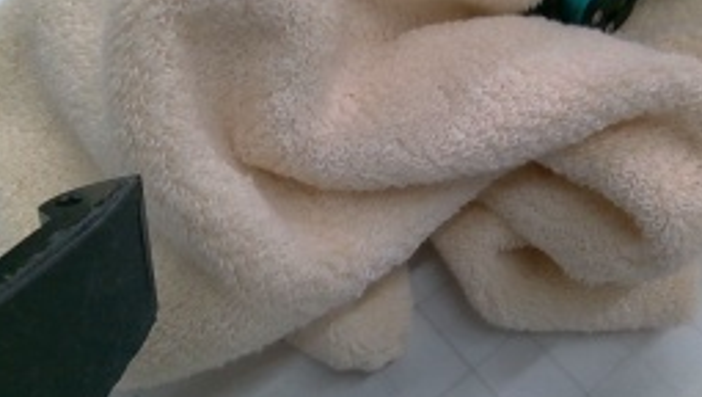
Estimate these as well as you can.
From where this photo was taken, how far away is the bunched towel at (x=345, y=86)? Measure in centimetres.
13.0 centimetres from the camera.
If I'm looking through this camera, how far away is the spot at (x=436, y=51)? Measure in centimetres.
About 13.2 centimetres from the camera.
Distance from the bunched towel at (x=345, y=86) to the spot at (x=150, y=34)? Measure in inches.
That's roughly 1.6 inches.
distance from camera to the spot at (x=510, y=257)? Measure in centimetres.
Close to 16.4 centimetres.
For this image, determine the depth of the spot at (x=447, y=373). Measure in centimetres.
Depth: 16.7 centimetres.
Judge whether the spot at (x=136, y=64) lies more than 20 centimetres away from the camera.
No.
